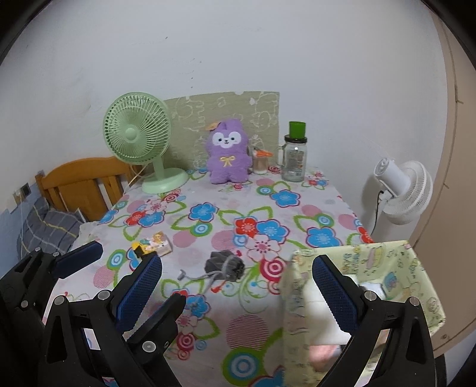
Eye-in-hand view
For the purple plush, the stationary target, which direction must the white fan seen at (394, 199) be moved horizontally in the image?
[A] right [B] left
[B]
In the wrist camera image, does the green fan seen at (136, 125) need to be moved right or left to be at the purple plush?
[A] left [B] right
[B]
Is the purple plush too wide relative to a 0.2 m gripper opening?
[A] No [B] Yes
[A]
